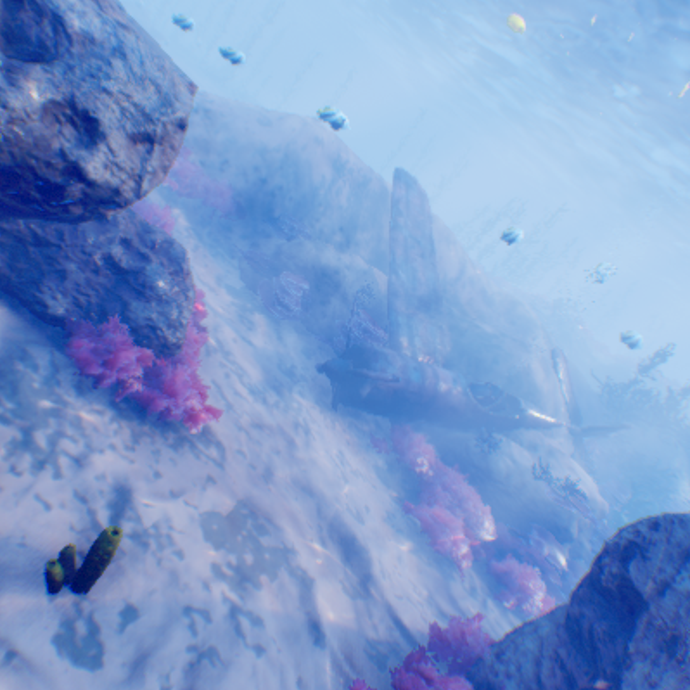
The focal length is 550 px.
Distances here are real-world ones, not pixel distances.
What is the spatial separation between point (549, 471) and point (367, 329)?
518cm

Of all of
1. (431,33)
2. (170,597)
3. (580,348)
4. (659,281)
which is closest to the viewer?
(170,597)

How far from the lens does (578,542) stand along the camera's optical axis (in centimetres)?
1355

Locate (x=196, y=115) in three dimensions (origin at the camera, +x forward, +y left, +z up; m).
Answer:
(15.57, 4.33, 6.73)

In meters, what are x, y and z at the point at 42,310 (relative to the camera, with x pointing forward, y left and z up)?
(6.61, 3.61, 0.44)

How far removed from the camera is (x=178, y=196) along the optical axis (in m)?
13.6

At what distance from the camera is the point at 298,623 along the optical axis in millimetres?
5872

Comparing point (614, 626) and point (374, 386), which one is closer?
point (614, 626)

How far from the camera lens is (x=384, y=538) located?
9306 mm

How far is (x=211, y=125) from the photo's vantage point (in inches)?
618

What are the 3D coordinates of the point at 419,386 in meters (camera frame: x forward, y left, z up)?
(12.29, -1.64, -0.86)

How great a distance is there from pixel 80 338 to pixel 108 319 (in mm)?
524

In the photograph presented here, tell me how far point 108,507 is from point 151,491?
54 centimetres

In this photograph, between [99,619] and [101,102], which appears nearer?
[99,619]

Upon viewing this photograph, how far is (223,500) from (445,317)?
1044 cm

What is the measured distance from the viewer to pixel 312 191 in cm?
1644

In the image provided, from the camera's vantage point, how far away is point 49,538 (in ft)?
16.0

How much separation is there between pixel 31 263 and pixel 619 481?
18.7 metres

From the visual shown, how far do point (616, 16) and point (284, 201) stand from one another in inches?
558

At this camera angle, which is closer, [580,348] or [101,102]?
[101,102]

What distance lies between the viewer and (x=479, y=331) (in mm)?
16449

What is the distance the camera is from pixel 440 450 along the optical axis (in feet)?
45.0

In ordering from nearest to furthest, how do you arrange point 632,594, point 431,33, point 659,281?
point 632,594
point 431,33
point 659,281
